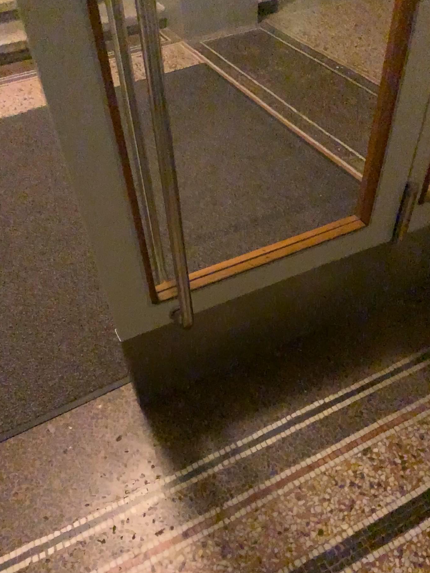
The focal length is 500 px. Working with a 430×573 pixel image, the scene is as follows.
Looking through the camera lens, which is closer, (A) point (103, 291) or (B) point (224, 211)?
(A) point (103, 291)

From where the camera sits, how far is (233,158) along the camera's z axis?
2424 mm

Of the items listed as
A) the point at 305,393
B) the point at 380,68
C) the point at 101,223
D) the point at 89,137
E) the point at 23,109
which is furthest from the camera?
the point at 23,109

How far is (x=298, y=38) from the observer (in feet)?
7.83

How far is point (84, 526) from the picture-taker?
4.21ft

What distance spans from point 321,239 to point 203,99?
72.2 inches

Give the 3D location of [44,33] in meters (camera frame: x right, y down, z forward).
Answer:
(-0.26, -0.38, 0.76)

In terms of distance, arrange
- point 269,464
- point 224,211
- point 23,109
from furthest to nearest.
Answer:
point 23,109 → point 224,211 → point 269,464

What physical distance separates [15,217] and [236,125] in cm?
121

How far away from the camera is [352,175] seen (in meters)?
2.26

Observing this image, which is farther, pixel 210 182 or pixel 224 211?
pixel 210 182

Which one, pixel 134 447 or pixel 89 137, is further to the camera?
pixel 134 447

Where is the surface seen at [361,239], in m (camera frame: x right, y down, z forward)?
(0.42, -0.13, 1.42)

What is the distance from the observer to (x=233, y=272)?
1.32 meters

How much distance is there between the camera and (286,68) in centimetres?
311

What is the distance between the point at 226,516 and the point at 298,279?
651 mm

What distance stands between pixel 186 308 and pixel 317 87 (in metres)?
2.21

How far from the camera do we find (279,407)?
58.6 inches

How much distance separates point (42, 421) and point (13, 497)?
22 cm

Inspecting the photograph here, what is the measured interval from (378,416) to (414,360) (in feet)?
0.81

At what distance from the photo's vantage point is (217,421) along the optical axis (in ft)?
4.81

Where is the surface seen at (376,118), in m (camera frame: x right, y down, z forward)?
(0.38, -0.40, 1.18)

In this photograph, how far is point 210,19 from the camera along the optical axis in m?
3.50
